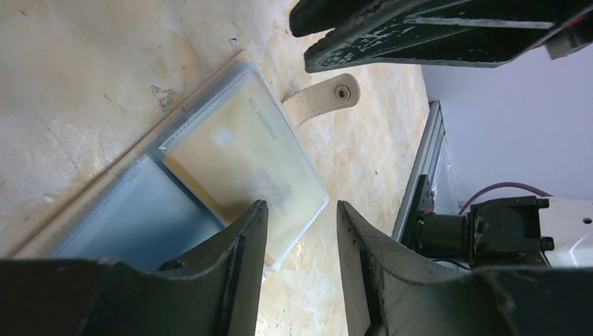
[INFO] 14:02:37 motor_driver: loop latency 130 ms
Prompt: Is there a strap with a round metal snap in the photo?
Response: Yes, a short beige strap with a round metal snap is in view.

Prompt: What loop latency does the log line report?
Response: The log line reports a loop latency of 130 ms.

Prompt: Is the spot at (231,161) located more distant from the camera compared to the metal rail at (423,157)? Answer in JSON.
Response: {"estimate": false}

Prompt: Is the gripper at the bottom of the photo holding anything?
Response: No, its black fingers look open, with nothing held between them.

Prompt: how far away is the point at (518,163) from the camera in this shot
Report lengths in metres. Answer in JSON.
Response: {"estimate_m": 0.629}

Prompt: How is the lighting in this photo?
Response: Fairly bright and even, with soft shadows.

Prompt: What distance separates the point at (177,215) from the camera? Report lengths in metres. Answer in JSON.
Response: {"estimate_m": 0.125}

